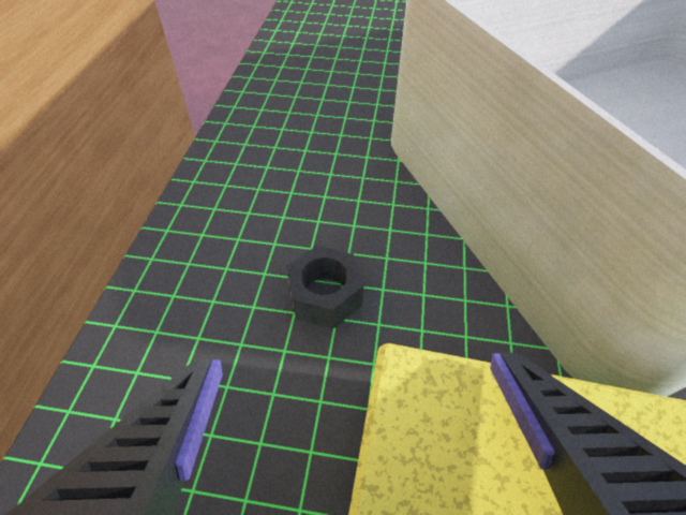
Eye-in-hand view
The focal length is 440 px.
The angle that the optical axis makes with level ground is 51 degrees.
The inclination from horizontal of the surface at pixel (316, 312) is 90 degrees.
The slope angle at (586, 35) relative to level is 90 degrees.
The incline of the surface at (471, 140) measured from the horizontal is 90 degrees.
